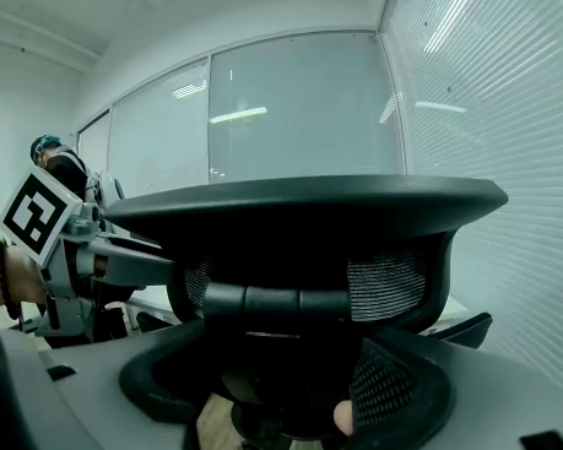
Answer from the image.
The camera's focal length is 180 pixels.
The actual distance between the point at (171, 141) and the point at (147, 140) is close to 293 mm.
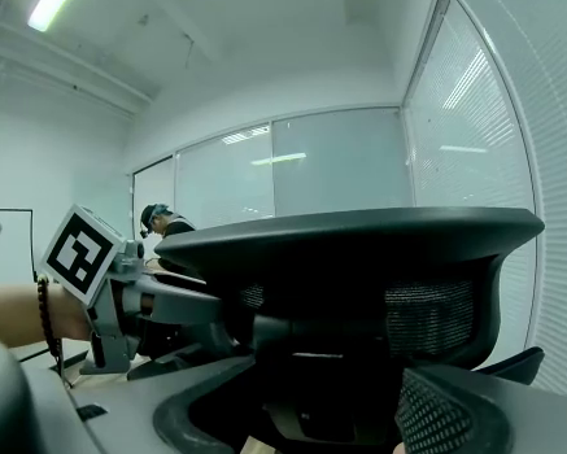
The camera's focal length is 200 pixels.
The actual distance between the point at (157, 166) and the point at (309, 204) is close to 2161 mm.
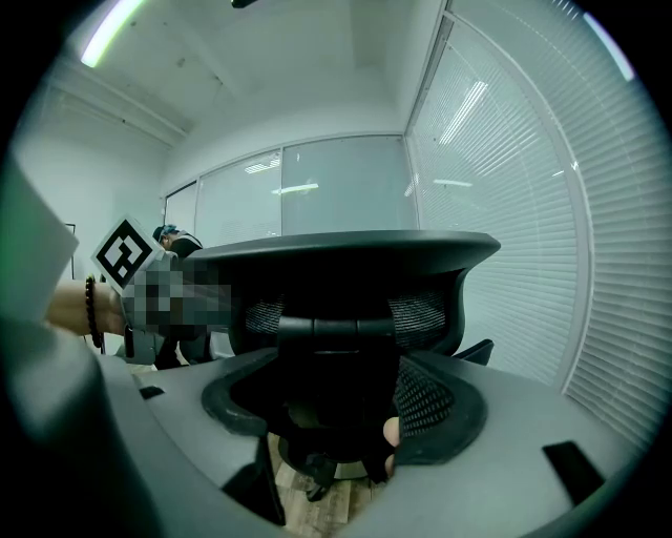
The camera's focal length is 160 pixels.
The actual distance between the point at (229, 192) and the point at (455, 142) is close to 2096 mm.
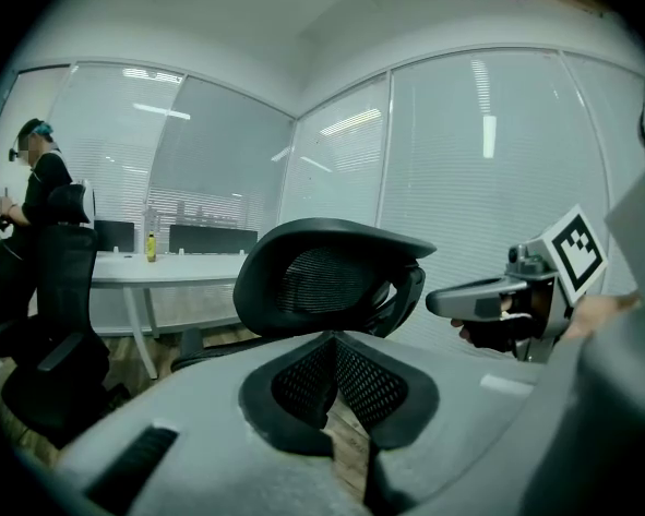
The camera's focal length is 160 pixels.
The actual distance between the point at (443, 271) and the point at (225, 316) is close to 2062 mm.
